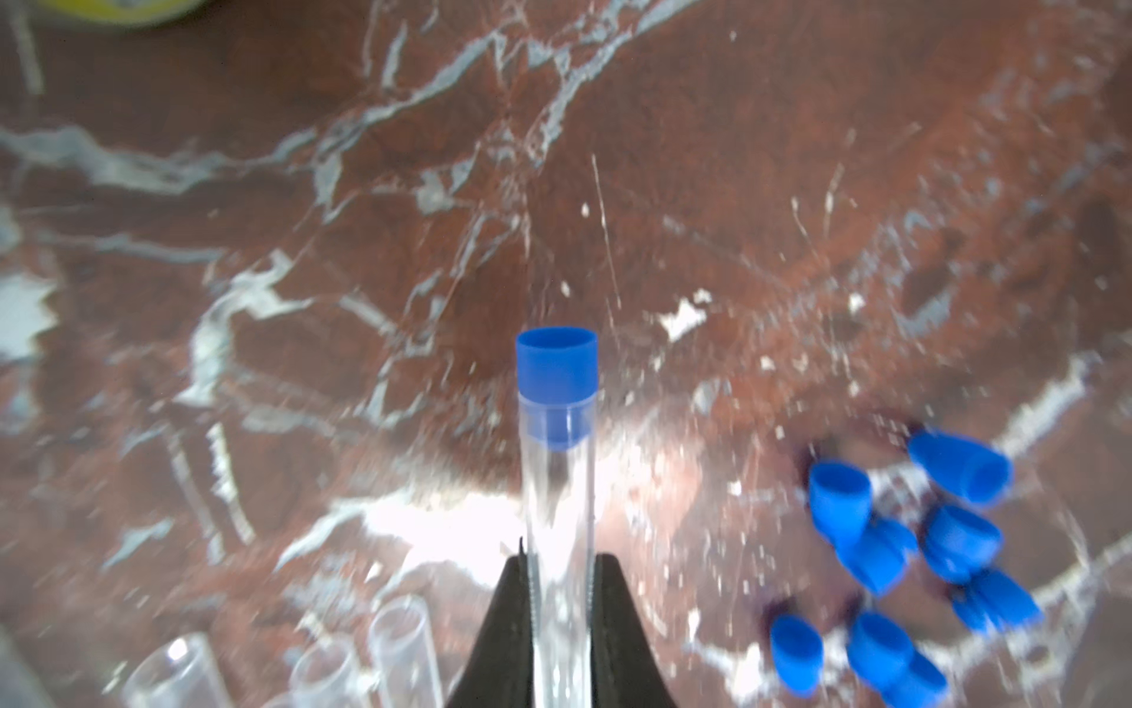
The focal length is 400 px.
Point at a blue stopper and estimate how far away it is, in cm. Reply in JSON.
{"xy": [796, 640], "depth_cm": 13.1}
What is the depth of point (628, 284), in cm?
10.4
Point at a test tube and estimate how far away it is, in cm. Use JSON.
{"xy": [402, 652], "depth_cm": 12.2}
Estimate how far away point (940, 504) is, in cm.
13.7
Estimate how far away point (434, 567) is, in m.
0.12
